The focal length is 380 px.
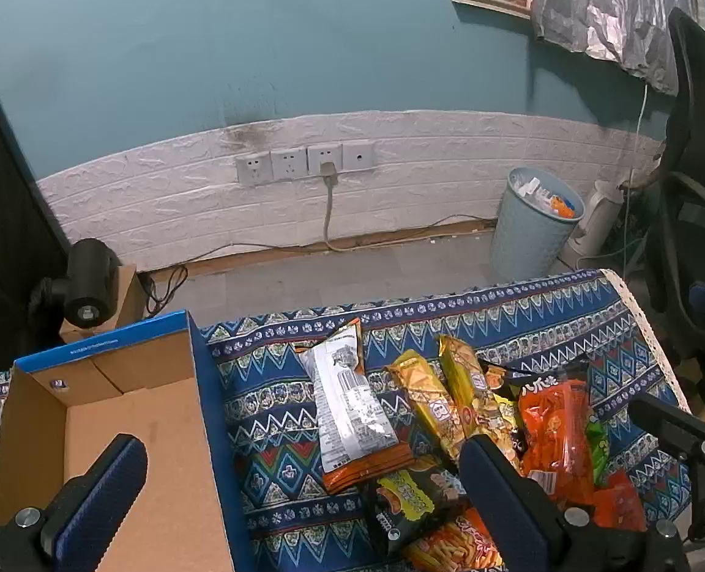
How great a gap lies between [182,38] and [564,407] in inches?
33.60

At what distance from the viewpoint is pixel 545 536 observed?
2.27 inches

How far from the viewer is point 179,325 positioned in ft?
1.107

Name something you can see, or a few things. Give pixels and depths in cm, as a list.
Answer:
- light blue waste bin (529, 227): 91.3 cm
- black packet (407, 505): 27.9 cm
- orange packet (557, 434): 28.8 cm
- patterned tablecloth (303, 557): 26.6 cm
- blue cardboard box (171, 486): 31.7 cm

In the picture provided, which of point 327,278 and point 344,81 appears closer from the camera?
point 344,81

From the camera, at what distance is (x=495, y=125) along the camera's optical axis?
92.3 centimetres

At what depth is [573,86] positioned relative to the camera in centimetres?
85.6

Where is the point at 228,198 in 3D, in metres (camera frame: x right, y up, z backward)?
(-0.306, 0.228, -0.897)

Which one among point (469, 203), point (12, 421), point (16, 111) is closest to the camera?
point (12, 421)

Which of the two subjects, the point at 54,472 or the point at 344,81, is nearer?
the point at 54,472

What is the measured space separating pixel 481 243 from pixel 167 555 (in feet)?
3.803

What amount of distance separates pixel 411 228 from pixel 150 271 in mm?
790

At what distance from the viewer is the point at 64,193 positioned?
28.03 inches

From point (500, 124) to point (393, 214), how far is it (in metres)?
0.417

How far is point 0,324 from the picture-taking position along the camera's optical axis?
0.501 m

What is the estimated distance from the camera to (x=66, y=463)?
310 mm

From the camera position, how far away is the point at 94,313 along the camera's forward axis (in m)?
0.726

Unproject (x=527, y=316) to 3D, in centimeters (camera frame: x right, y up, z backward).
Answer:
(24.5, -3.6, -48.3)
